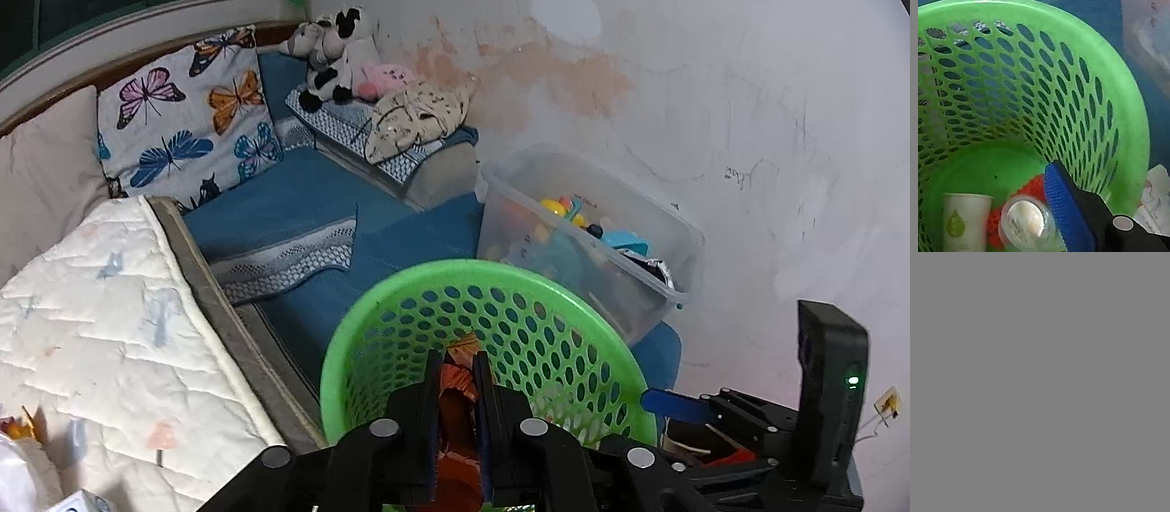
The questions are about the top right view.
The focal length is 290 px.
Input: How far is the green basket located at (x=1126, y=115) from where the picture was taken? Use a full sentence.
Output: The green basket located at (x=1126, y=115) lies at roughly 19.1 centimeters from the camera.
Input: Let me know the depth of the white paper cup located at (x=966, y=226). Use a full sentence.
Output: The white paper cup located at (x=966, y=226) sits 32.2 centimeters from the camera.
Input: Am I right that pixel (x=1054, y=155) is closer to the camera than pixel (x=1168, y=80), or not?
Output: Yes.
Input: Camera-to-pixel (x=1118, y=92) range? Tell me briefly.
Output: The picture puts pixel (x=1118, y=92) at a depth of 20.0 centimeters.
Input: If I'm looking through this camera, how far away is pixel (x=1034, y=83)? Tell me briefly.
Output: From the lens, pixel (x=1034, y=83) is about 31.0 centimeters away.
